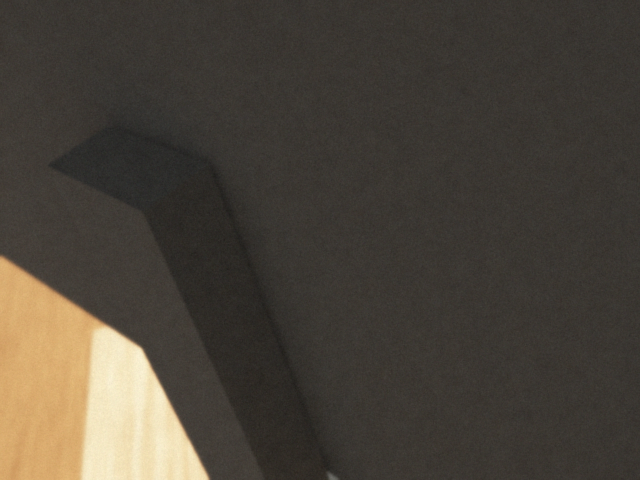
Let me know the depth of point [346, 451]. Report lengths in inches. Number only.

12.6

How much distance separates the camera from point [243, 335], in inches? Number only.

11.3

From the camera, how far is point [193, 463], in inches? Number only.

21.3

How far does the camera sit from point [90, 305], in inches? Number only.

17.8

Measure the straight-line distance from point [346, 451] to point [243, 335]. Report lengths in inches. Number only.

2.6

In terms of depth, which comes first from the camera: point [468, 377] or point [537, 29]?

point [537, 29]

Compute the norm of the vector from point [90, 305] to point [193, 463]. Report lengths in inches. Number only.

5.6

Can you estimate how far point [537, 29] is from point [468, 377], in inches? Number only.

4.3

